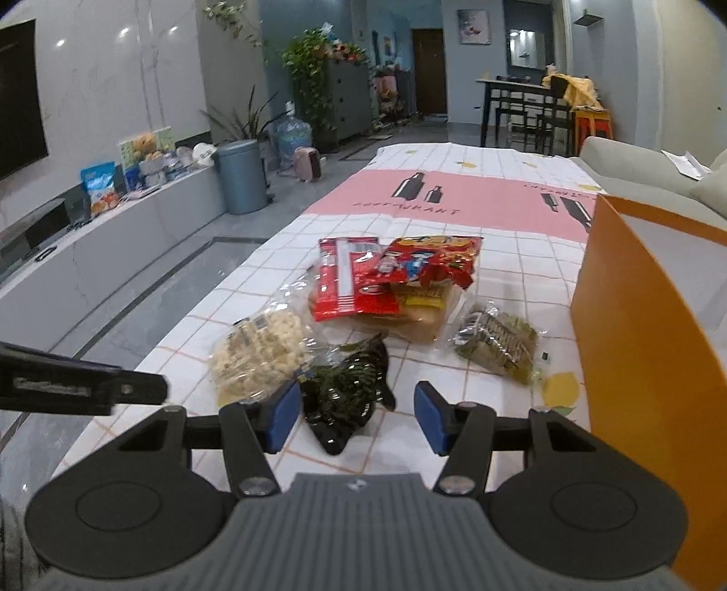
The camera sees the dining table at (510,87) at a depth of 258.2 centimetres.
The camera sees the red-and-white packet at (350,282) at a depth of 26.2 centimetres.
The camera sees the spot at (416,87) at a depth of 475.5 centimetres.
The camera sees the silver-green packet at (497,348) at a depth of 23.2 centimetres.
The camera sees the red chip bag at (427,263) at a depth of 24.3 centimetres.
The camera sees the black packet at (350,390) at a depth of 20.1 centimetres.
